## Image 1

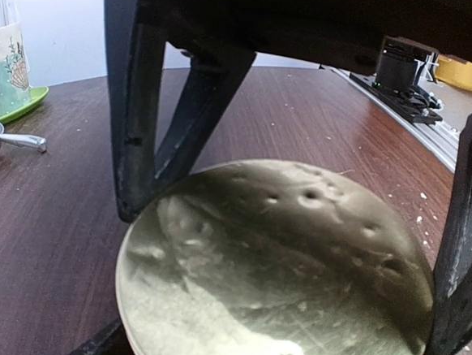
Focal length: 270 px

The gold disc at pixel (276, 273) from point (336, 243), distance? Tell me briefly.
Approximately 1.8 cm.
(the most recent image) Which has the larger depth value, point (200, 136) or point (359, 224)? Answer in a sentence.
Point (200, 136) is the more distant one.
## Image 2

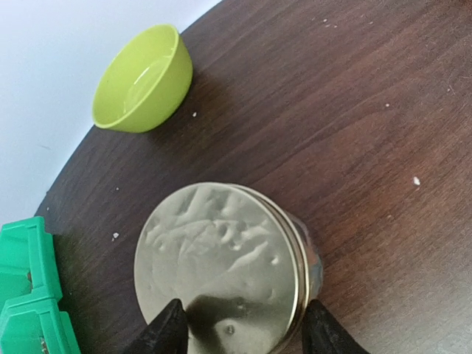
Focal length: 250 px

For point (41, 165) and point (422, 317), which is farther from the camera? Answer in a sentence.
Point (41, 165) is more distant.
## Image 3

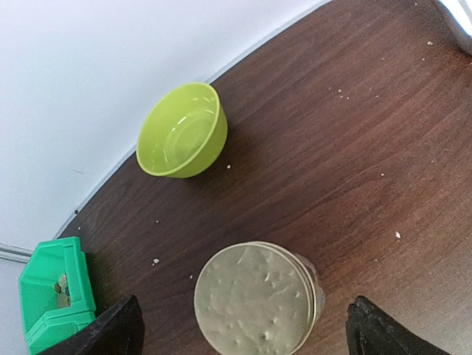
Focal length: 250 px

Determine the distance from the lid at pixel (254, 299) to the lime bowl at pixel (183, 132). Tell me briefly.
Close to 21.6 cm.
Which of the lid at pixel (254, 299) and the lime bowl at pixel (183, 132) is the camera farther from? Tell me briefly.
The lime bowl, I'd say.
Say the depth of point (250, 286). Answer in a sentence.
That's 14.8 cm.
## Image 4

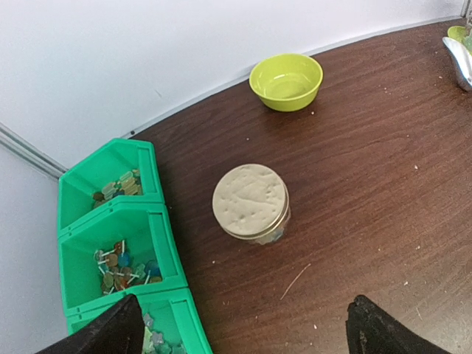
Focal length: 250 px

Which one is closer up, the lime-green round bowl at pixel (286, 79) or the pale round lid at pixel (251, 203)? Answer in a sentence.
The closer one is the pale round lid.
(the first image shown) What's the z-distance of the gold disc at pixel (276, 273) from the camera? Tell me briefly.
About 5.9 cm.
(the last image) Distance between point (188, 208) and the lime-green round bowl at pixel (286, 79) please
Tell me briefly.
Somewhere around 26.6 cm.
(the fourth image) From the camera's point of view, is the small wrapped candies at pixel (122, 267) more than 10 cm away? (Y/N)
Y
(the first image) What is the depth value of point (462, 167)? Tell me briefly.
6.3 cm from the camera.
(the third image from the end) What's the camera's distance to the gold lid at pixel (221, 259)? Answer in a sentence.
I'd say 9.3 cm.
